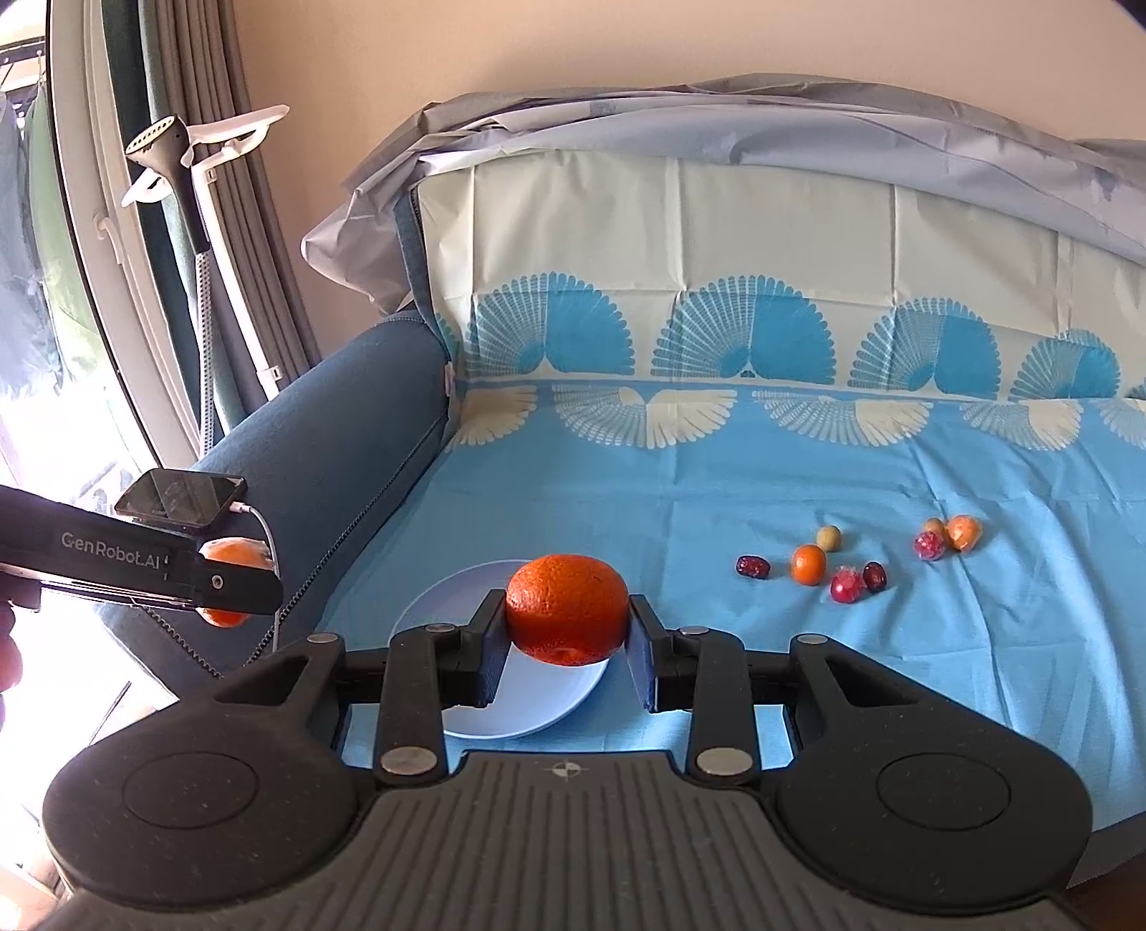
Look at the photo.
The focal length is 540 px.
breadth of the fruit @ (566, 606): 2.9 centimeters
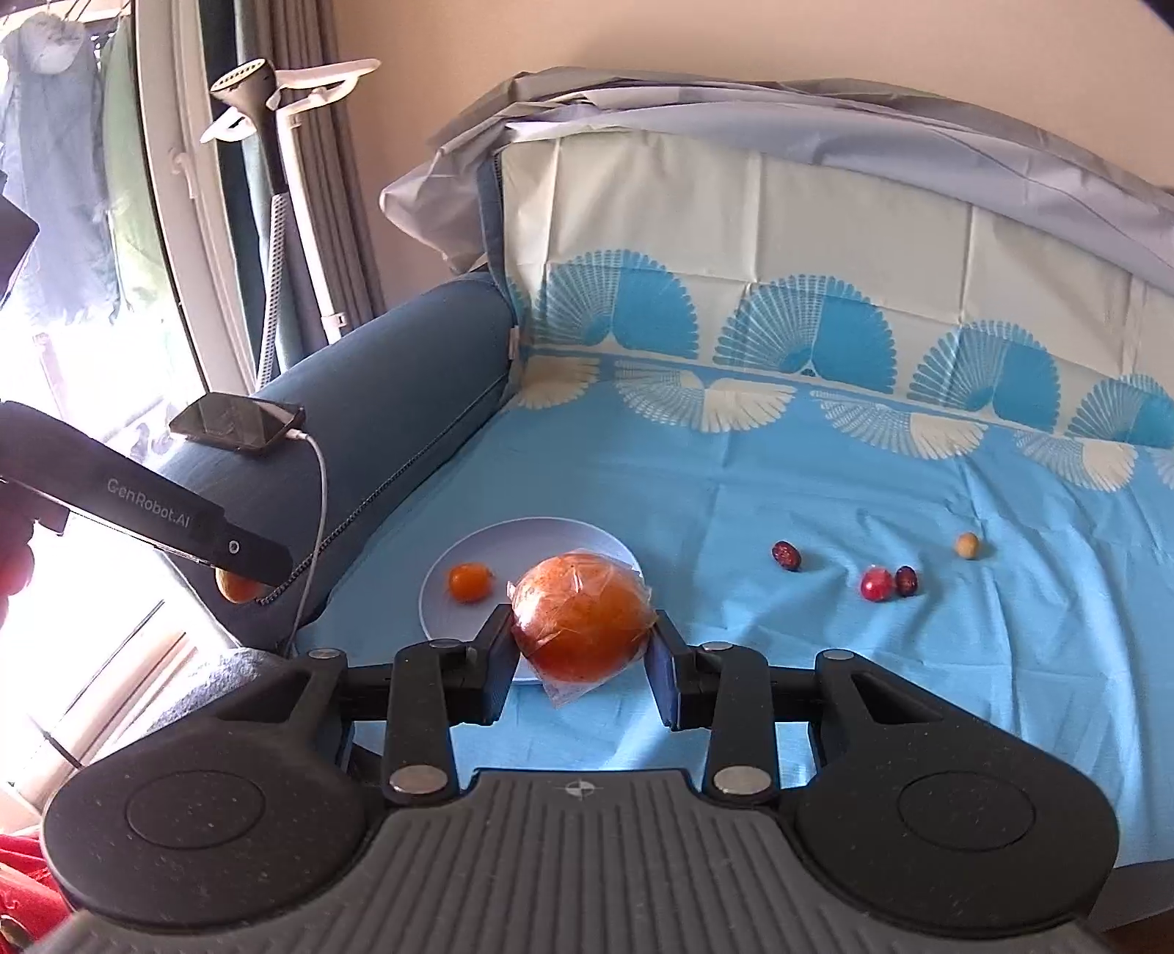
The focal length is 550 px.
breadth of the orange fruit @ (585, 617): 3.2 centimeters
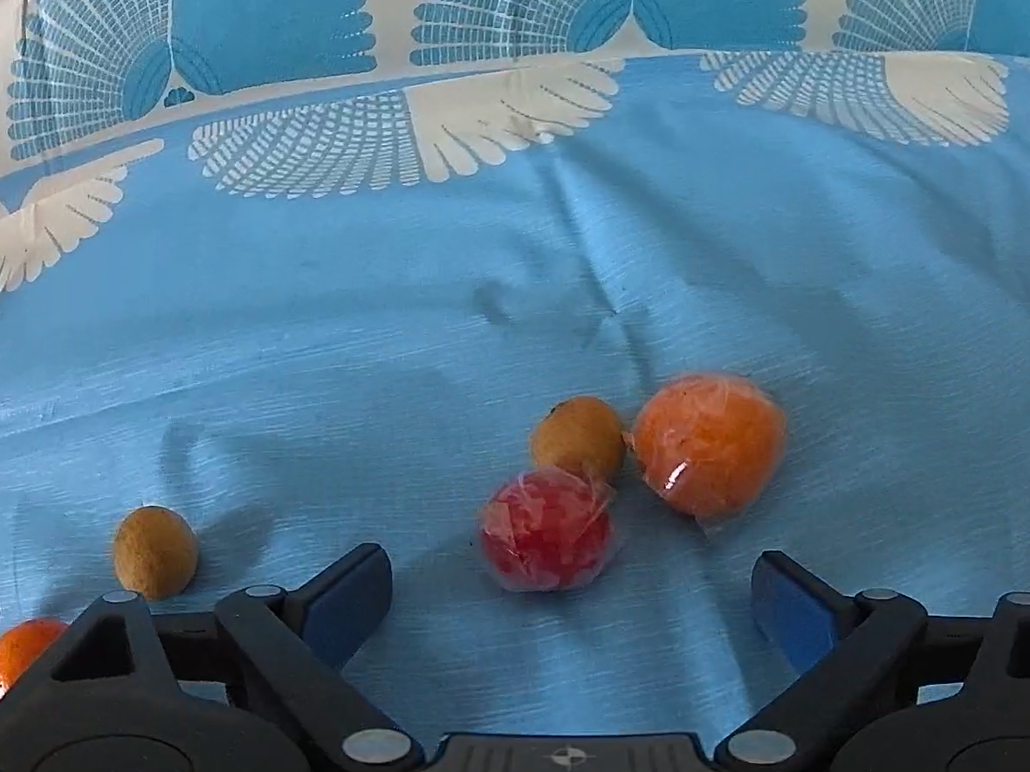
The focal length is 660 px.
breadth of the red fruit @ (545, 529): 3.0 centimeters
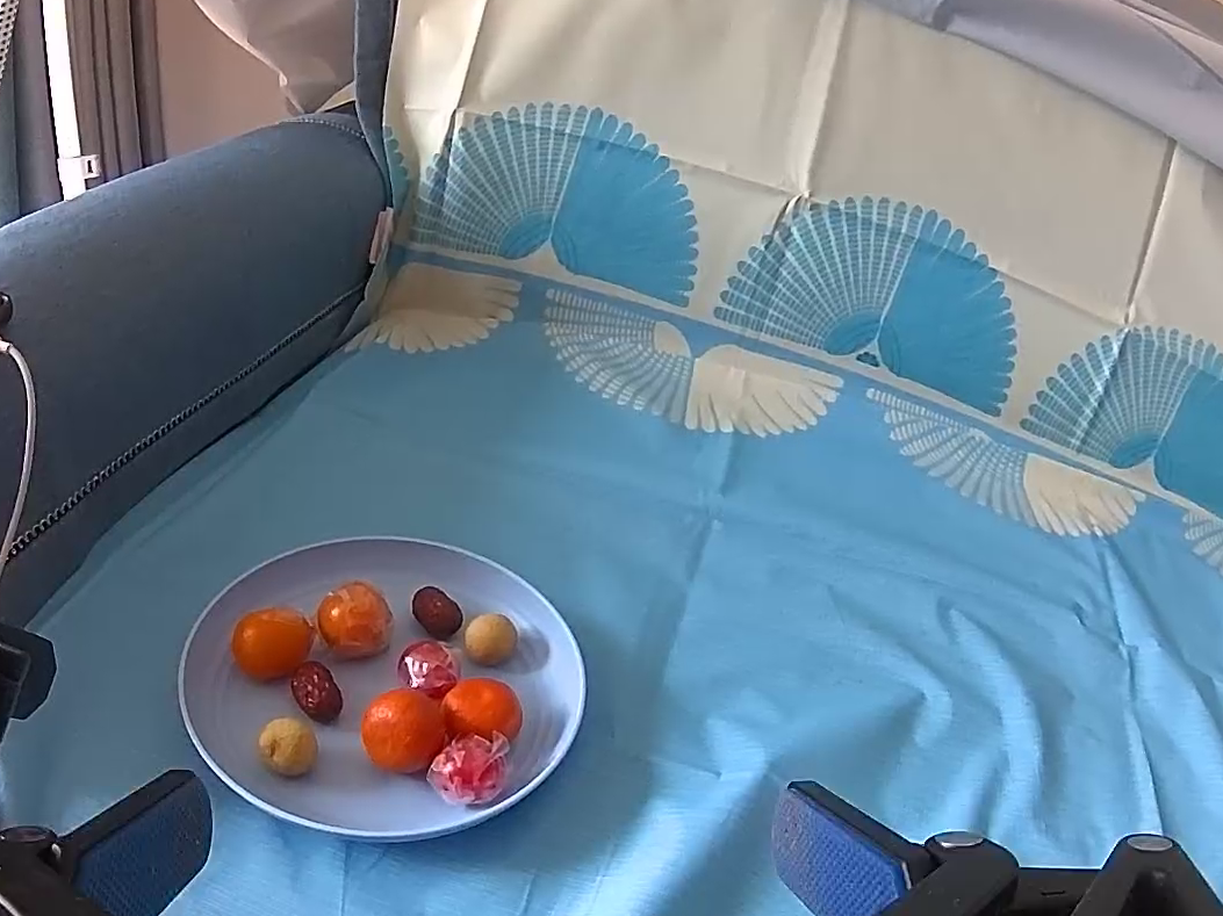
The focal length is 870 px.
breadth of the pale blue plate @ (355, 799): 18.9 centimeters
